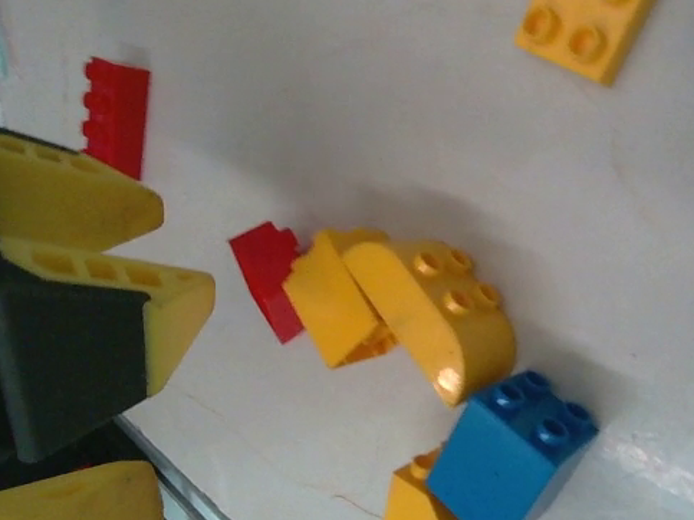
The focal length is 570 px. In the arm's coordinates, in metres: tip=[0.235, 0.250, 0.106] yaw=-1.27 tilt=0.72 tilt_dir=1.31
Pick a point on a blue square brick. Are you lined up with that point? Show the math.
Blue square brick: pixel (516, 448)
Going straight down, the gripper lands at: (624, 375)
Error right in the image ~ -0.020 m
Error up in the image ~ -0.018 m
Image right, in the arm's axes = (cos(yaw), sin(yaw)) = (cos(-1.27), sin(-1.27)) = (0.296, -0.955)
Image up, in the arm's axes = (-sin(yaw), cos(yaw)) = (0.955, 0.296)
Move = error right * image right + error up * image up = -0.020 * (0.296, -0.955) + (-0.018) * (0.955, 0.296) = (-0.023, 0.014) m
Goal = tip + move = (0.235, 0.250) + (-0.023, 0.014) = (0.212, 0.264) m
Distance to move = sqrt((-0.023)**2 + 0.014**2) = 0.027 m
Lined up (within 0.02 m)? 0.027 >= 0.02, so no
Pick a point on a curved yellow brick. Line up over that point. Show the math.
Curved yellow brick: pixel (434, 312)
Going straight down, the gripper lands at: (624, 375)
Error right in the image ~ -0.048 m
Error up in the image ~ 0.018 m
Image right, in the arm's axes = (cos(yaw), sin(yaw)) = (cos(-1.27), sin(-1.27)) = (0.296, -0.955)
Image up, in the arm's axes = (-sin(yaw), cos(yaw)) = (0.955, 0.296)
Move = error right * image right + error up * image up = -0.048 * (0.296, -0.955) + 0.018 * (0.955, 0.296) = (0.003, 0.051) m
Goal = tip + move = (0.235, 0.250) + (0.003, 0.051) = (0.238, 0.301) m
Distance to move = sqrt(0.003**2 + 0.051**2) = 0.051 m
Already lined up (within 0.02 m)? 0.051 >= 0.02, so no
